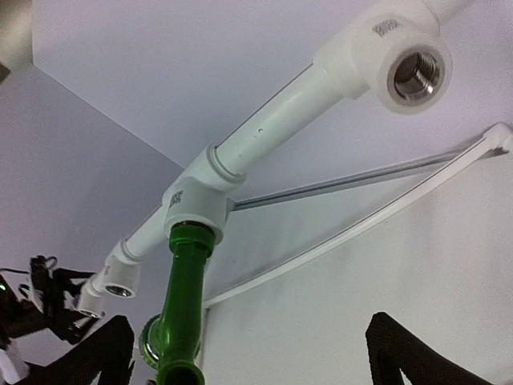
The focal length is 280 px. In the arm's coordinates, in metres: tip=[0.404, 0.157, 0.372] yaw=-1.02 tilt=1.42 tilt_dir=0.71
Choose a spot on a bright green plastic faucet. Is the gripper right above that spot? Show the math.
Bright green plastic faucet: pixel (170, 336)
Spot straight below the gripper: (446, 375)
Error right in the picture: about -0.048 m
Error up in the picture: about 0.007 m
Picture right, in the arm's axes = (cos(yaw), sin(yaw)) = (cos(-1.02), sin(-1.02)) = (0.523, -0.852)
Picture up, in the arm's axes = (-sin(yaw), cos(yaw)) = (0.852, 0.523)
Move = error right * picture right + error up * picture up = -0.048 * (0.523, -0.852) + 0.007 * (0.852, 0.523) = (-0.019, 0.045) m
Target = tip + move = (0.404, 0.157) + (-0.019, 0.045) = (0.385, 0.202) m
Distance to move = sqrt((-0.019)^2 + 0.045^2) = 0.049 m
Lined up (within 0.02 m)? 0.049 >= 0.02, so no
